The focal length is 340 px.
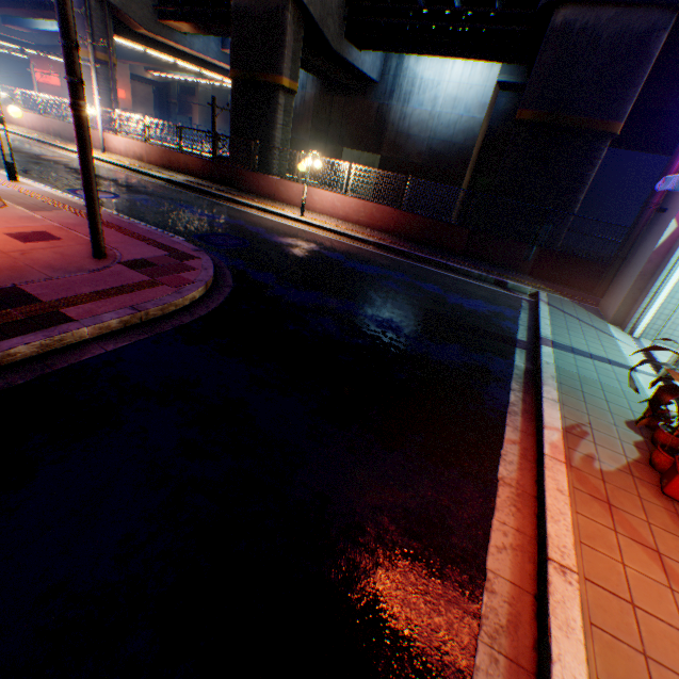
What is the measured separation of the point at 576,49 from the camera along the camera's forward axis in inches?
430

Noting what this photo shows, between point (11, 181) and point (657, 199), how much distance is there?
57.9 ft

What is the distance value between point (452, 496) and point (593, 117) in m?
13.9

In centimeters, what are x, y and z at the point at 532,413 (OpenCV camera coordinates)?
(279, 106, 493)

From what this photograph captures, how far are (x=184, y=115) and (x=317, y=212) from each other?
7414 centimetres

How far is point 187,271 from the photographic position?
6628 millimetres

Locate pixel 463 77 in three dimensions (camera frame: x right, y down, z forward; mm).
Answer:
(7332, -15551, 20198)

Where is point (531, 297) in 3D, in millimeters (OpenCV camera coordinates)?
(5924, -1293, 10513)

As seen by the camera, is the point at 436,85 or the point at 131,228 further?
the point at 436,85

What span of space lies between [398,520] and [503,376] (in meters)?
3.67

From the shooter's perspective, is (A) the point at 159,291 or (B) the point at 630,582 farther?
(A) the point at 159,291

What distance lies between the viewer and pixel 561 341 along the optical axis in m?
7.14

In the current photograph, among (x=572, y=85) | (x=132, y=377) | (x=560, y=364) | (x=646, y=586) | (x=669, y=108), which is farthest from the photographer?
(x=669, y=108)

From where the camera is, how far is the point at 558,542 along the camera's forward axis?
2.92m

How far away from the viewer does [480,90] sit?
788 inches

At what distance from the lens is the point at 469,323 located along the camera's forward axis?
301 inches

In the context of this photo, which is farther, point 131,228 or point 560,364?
point 131,228

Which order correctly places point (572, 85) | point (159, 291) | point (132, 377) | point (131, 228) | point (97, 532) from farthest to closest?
1. point (572, 85)
2. point (131, 228)
3. point (159, 291)
4. point (132, 377)
5. point (97, 532)

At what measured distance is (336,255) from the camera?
34.9ft

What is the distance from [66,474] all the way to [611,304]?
38.6 feet

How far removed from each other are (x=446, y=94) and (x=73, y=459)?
25.6 meters

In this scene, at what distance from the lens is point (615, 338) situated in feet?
26.3

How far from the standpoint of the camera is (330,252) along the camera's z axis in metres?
10.9
